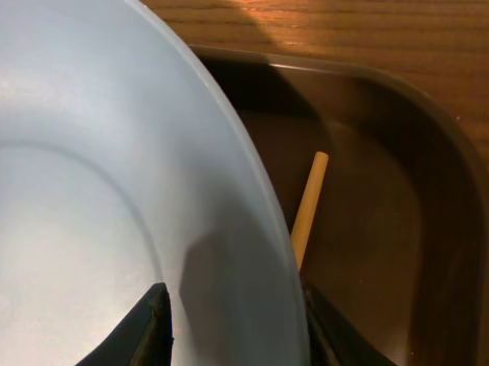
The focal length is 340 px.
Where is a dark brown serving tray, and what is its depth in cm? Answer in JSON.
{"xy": [403, 257], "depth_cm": 10.6}
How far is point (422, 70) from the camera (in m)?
0.116
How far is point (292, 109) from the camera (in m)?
0.115
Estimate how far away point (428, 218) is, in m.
0.105
